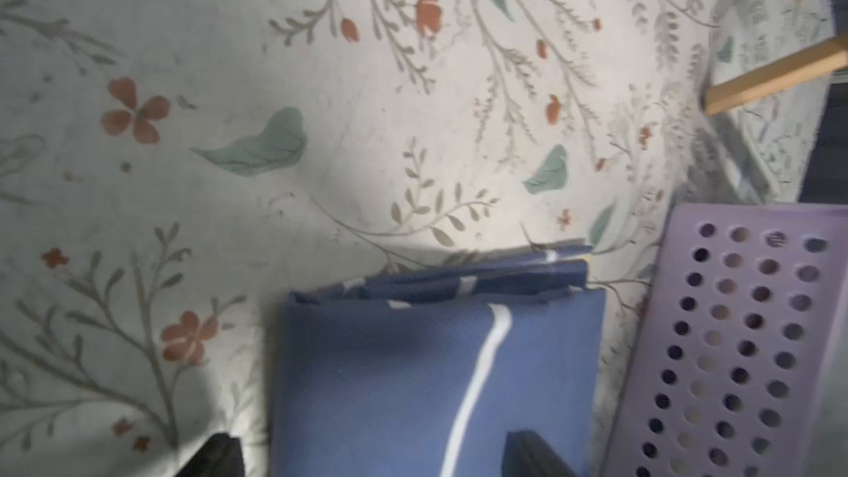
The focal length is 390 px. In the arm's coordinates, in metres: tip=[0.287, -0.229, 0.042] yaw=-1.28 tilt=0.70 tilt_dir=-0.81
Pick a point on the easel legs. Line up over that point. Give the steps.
Easel legs: pixel (811, 58)
Spot straight below the gripper: (334, 418)
Gap right in the picture ≈ 0.289 m
Gap up in the picture ≈ 0.115 m
Picture right, in the arm's axes = (cos(yaw), sin(yaw)) = (cos(-1.28), sin(-1.28)) = (0.287, -0.958)
Picture up, in the arm's axes = (-sin(yaw), cos(yaw)) = (0.958, 0.287)
Move = gap right × picture right + gap up × picture up = 0.289 × (0.287, -0.958) + 0.115 × (0.958, 0.287) = (0.193, -0.244) m
Target = tip + move = (0.287, -0.229) + (0.193, -0.244) = (0.480, -0.473) m
Distance to move = √(0.193² + (-0.244)²) = 0.311 m
Already lined up (within 0.02 m)? 0.311 ≥ 0.02, so no
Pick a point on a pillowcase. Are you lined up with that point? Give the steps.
Pillowcase: pixel (414, 394)
Spot straight below the gripper: (334, 418)
Gap right in the picture ≈ 0.025 m
Gap up in the picture ≈ 0.000 m
Picture right, in the arm's axes = (cos(yaw), sin(yaw)) = (cos(-1.28), sin(-1.28)) = (0.287, -0.958)
Picture up, in the arm's axes = (-sin(yaw), cos(yaw)) = (0.958, 0.287)
Move = gap right × picture right + gap up × picture up = 0.025 × (0.287, -0.958) + 0.000 × (0.958, 0.287) = (0.007, -0.024) m
Target = tip + move = (0.287, -0.229) + (0.007, -0.024) = (0.294, -0.253) m
Distance to move = √(0.007² + (-0.024)²) = 0.025 m
Lined up (within 0.02 m)? 0.025 ≥ 0.02, so no
